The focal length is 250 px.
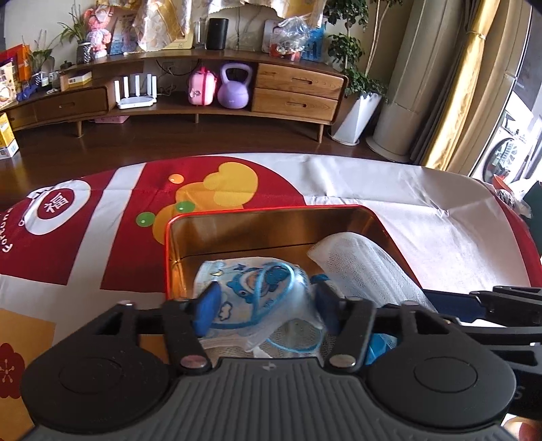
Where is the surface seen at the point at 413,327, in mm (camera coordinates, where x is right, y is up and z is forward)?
(49, -34, 71)

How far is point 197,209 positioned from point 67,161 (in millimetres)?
1303

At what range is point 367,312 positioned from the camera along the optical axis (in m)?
0.09

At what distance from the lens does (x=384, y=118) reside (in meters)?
1.45

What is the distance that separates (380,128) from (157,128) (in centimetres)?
143.1

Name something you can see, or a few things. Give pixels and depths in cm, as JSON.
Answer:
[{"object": "purple kettlebell", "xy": [235, 88], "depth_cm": 119.1}, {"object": "red-rimmed gold tin box", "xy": [271, 211], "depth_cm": 19.5}, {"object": "potted plant", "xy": [358, 112], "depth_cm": 134.6}, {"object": "long wooden TV cabinet", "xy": [210, 105], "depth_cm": 127.7}, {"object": "white gauze roll", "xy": [358, 261], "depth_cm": 15.9}]

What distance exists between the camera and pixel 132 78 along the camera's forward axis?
113.2 centimetres

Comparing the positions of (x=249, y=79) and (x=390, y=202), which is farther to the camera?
(x=249, y=79)

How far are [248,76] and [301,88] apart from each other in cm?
29.3

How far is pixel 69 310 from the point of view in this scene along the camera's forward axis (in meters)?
0.16

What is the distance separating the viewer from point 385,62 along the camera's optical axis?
1243 mm

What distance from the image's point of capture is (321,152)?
1.43 m

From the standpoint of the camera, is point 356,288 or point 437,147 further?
point 437,147

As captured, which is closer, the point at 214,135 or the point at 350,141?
the point at 214,135

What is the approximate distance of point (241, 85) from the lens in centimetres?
119.3

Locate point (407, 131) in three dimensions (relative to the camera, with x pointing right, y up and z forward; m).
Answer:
(0.902, 0.607, 1.378)

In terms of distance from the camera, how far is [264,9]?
109.8 cm

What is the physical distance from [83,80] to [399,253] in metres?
1.61
